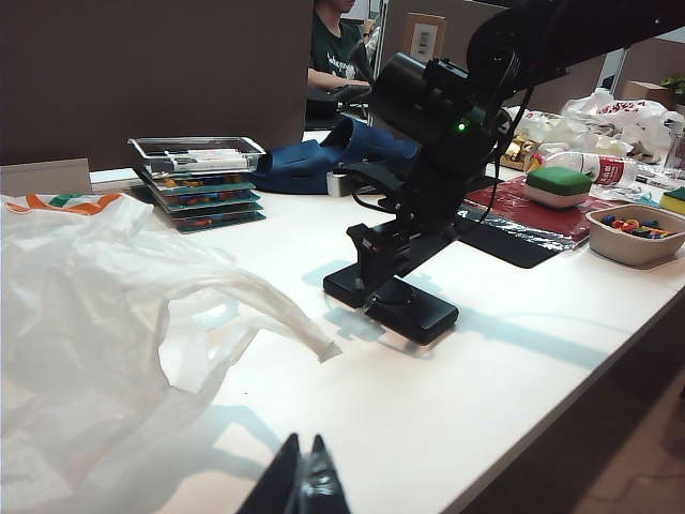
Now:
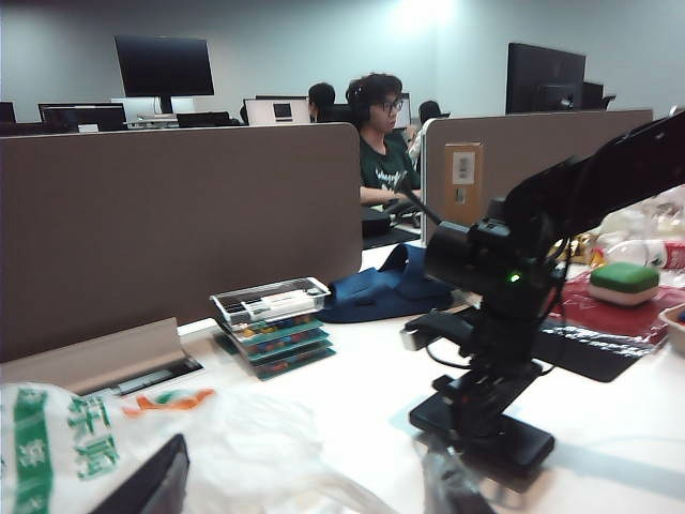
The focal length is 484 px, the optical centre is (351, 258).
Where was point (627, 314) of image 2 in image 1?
[554, 214]
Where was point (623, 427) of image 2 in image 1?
[535, 304]
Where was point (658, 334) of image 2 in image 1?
[581, 234]
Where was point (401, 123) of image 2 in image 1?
[359, 15]
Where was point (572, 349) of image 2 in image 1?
[499, 238]
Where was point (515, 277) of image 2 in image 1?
[462, 126]
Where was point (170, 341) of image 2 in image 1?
[80, 185]
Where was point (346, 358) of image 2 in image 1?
[275, 224]
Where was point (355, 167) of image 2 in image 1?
[307, 25]
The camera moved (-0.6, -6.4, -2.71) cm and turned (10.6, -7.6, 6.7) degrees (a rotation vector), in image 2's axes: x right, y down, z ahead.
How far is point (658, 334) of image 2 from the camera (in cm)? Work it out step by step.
In image 1: (581, 234)
Lens distortion: small
Corrected for the turn = (581, 234) rotated by (-10.6, 7.6, -6.7) degrees = (667, 293)
Shift in y = 293 - 334 = -41 px
Pixels from centre = 293 - 258 = 35 px
Depth = (focal length * move down - pixels from centre * move ahead) / shift = (484 * (-6.4) - 35 * (-2.71)) / (-41) = (-3097.6 - (-94.85)) / (-41) = -3002.75 / (-41) = 73.2 cm
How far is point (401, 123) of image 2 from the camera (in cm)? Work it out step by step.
In image 1: (359, 15)
Lens distortion: small
Corrected for the turn = (359, 15) rotated by (-10.6, 7.6, -6.7) degrees = (399, 114)
Shift in y = 114 - 123 = -9 px, too small to triangulate
Depth by eye ≈ 517.7 cm
